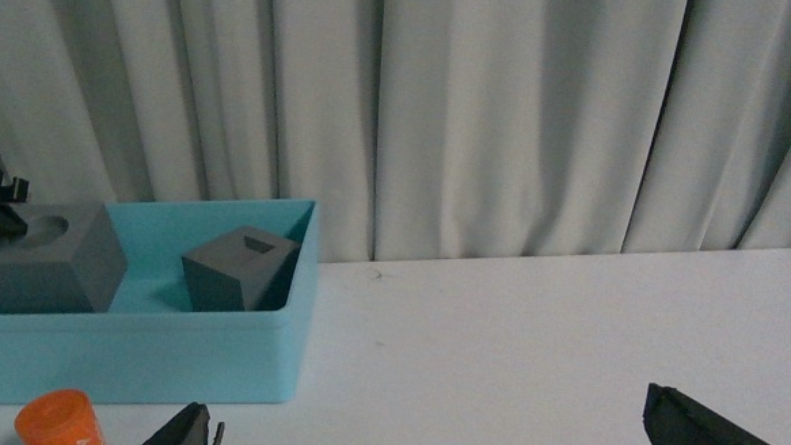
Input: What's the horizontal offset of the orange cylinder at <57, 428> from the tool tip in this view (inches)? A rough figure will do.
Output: 8 in to the left.
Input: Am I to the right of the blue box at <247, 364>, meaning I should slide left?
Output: Yes.
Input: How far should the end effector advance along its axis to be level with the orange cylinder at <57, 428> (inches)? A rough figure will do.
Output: 7 in.
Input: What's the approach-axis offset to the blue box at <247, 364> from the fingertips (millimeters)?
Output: 283 mm.
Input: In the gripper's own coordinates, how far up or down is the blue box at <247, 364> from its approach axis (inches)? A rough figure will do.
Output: 8 in down.
